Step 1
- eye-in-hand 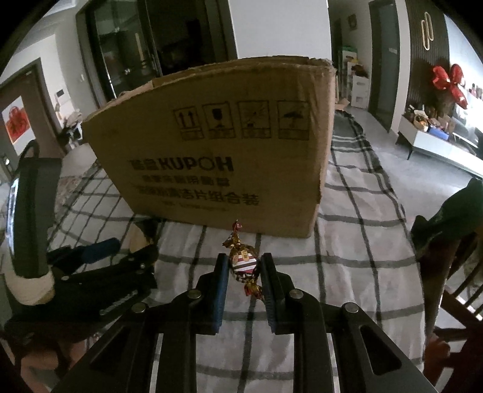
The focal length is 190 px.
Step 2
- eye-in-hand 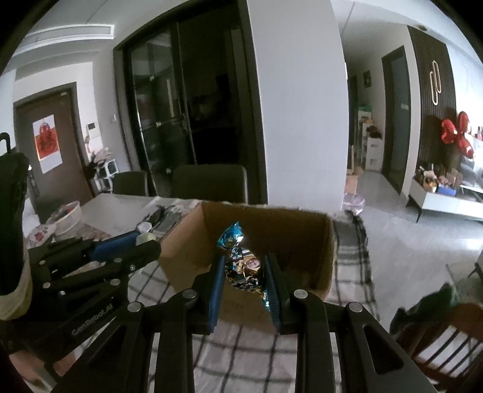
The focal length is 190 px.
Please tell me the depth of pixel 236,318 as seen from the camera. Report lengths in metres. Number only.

0.249

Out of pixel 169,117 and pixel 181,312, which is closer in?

pixel 181,312

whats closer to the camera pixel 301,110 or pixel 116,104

pixel 301,110

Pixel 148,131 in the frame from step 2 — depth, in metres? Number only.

1.648

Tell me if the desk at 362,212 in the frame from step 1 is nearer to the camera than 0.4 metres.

Yes.

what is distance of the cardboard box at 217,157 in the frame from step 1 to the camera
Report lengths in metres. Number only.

0.121

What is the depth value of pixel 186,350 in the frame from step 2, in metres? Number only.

0.045

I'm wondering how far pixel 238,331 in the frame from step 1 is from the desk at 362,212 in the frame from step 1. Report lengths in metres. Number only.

0.180

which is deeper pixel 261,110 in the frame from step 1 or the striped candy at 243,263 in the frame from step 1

striped candy at 243,263 in the frame from step 1

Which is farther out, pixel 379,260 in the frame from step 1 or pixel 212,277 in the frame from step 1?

pixel 379,260 in the frame from step 1

